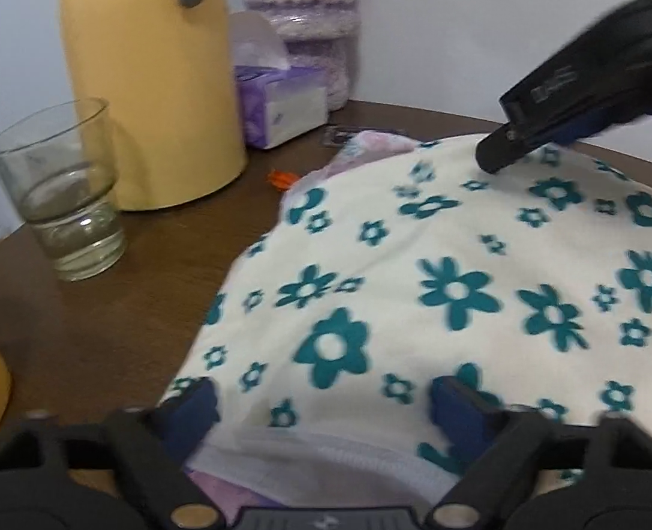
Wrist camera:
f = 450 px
Query: Tell me how far it is between the surface at (540, 77) and the surface at (166, 104). Answer in centimetres.
Result: 25.4
Query: Calculate the distance from the surface at (62, 80) to the surface at (192, 119). Answer in centimetres.
Result: 71.4
Query: Of the surface at (540, 77) and the surface at (138, 172), which is a longer way from the camera?
Result: surface at (138, 172)
Query: is the camera less than 10 cm away from the surface at (192, 119)
Result: no
Query: Quick sanity check: the surface at (62, 80) more than 38 cm out from the camera?
Result: yes
